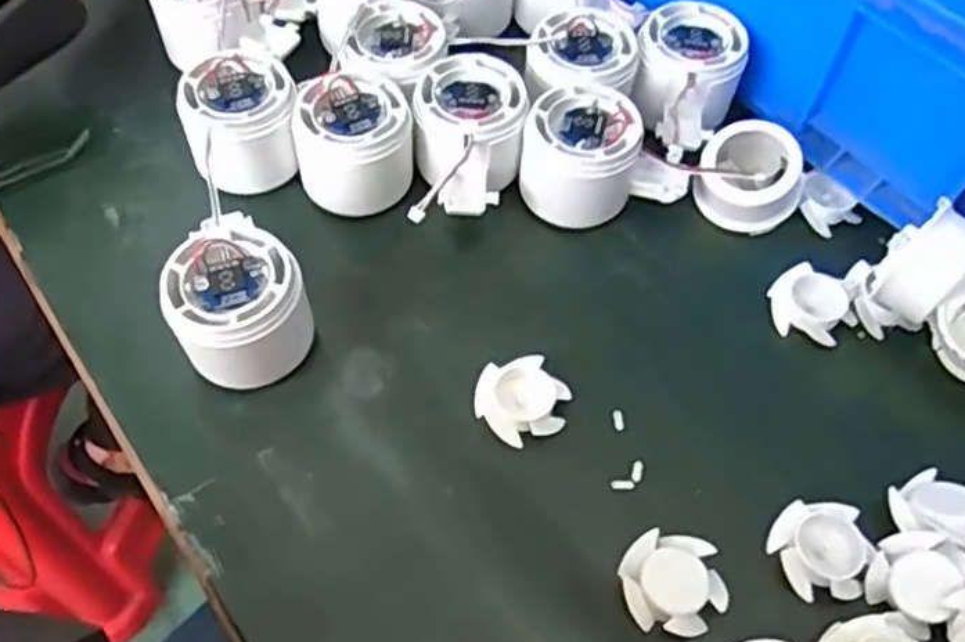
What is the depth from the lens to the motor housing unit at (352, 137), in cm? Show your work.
Edge pixels: (353, 73), (353, 218)
Real size across the view ~ 7.5 cm
Size in pixels = 218 - 73 = 145 px
Focal length ~ 850 px
Depth = focal length * real size / size in pixels = 850 * 7.5 / 145 = 44.0 cm
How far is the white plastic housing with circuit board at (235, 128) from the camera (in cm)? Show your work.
Edge pixels: (236, 49), (237, 195)
Real size across the view ~ 7.5 cm
Size in pixels = sqrt((237 - 236)**2 + (195 - 49)**2) = 146 px
Depth = focal length * real size / size in pixels = 850 * 7.5 / 146 = 43.7 cm
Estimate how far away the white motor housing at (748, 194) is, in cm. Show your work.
Edge pixels: (749, 119), (749, 235)
Real size across the view ~ 6.1 cm
Size in pixels = 235 - 119 = 116 px
Depth = focal length * real size / size in pixels = 850 * 6.1 / 116 = 44.7 cm
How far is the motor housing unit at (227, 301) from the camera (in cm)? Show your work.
Edge pixels: (236, 211), (236, 390)
Real size across the view ~ 8.0 cm
Size in pixels = 390 - 211 = 179 px
Depth = focal length * real size / size in pixels = 850 * 8.0 / 179 = 38.0 cm
